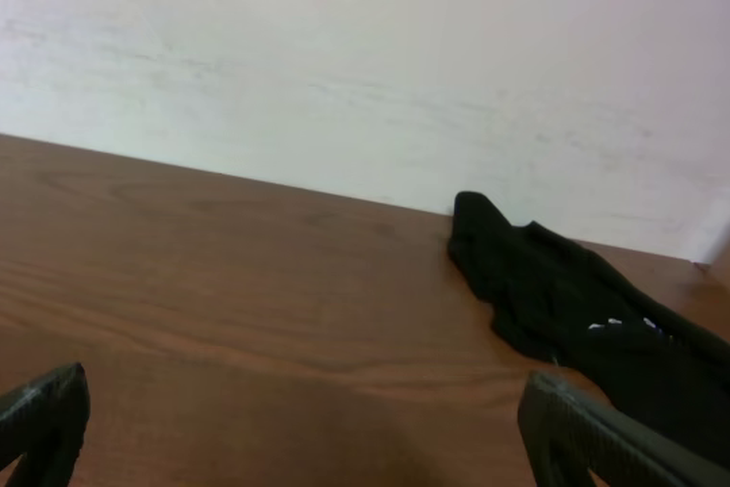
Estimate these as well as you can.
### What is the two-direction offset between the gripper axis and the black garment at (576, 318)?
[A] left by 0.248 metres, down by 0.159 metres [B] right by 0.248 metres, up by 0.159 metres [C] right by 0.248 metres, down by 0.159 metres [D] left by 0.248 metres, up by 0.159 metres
C

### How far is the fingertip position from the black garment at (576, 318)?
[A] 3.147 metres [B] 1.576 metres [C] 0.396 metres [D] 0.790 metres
C

